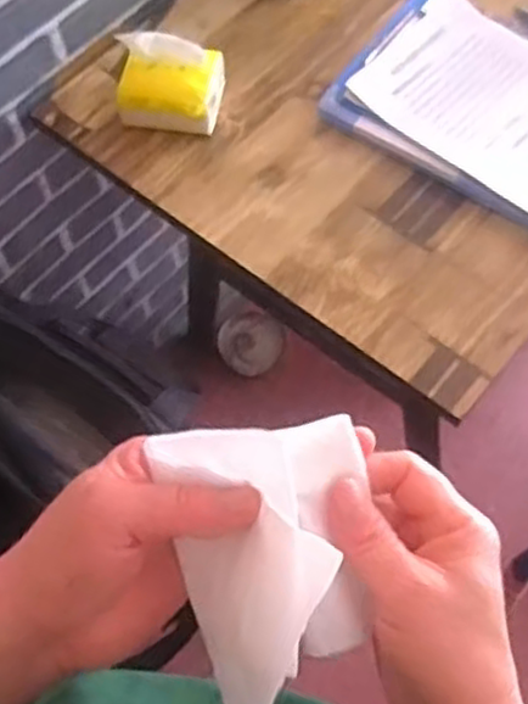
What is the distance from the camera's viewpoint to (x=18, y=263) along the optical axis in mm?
1151

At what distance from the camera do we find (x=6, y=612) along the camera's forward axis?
32.0cm

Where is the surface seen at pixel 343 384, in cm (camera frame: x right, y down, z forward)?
(15.6, 6.4, 162.2)

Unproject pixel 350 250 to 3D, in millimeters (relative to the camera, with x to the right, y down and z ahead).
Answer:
(93, -107, 891)

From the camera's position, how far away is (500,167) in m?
0.900

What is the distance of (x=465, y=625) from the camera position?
325 millimetres

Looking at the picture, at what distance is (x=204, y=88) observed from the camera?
93.6 centimetres

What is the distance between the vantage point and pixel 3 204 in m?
1.065

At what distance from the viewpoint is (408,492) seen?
355 mm

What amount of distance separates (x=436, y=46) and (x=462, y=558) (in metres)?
0.783

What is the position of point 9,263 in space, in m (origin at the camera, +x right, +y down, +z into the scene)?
(-0.331, -0.114, 1.134)

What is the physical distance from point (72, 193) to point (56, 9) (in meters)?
0.262

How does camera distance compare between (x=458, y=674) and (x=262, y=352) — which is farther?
(x=262, y=352)

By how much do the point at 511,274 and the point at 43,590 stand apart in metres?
0.669

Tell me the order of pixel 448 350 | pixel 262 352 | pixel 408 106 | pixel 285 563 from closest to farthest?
pixel 285 563 < pixel 448 350 < pixel 408 106 < pixel 262 352

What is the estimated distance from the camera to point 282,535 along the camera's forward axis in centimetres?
30.7

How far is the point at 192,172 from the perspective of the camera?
95.4 centimetres

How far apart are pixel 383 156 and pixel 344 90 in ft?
0.272

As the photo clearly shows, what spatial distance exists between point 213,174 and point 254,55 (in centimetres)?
17.5

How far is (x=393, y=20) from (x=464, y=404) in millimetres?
495

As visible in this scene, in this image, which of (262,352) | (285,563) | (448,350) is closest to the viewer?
(285,563)

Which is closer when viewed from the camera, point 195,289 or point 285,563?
point 285,563
